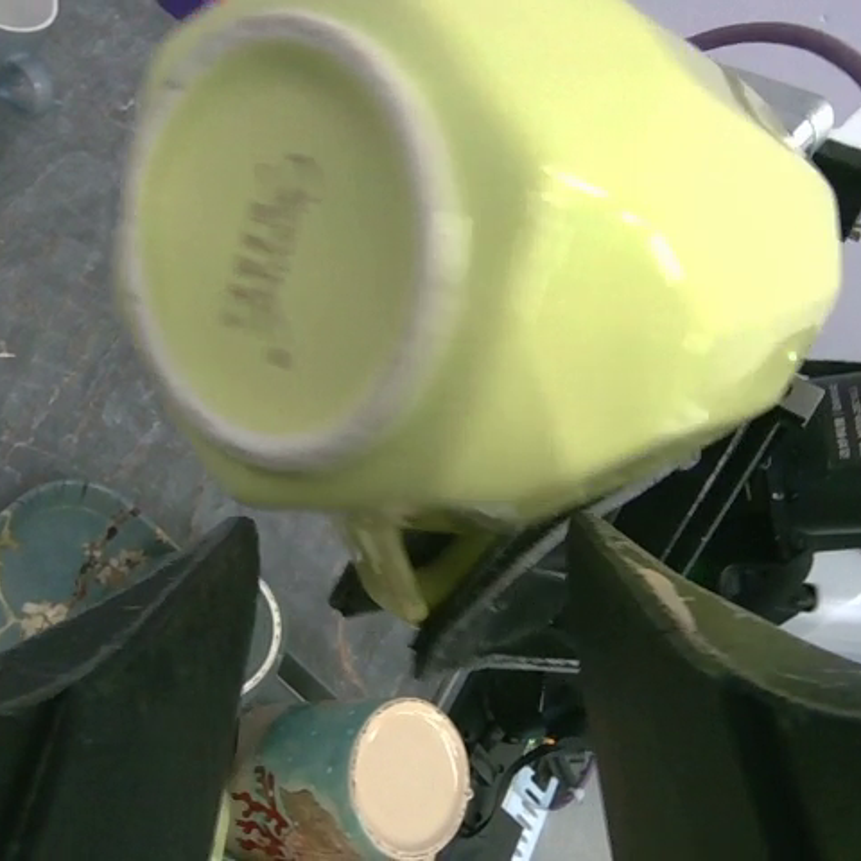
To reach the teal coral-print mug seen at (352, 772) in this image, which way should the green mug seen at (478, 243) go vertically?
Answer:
down
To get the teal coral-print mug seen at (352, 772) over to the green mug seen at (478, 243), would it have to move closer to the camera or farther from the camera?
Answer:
closer
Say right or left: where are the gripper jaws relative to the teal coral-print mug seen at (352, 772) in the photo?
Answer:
right
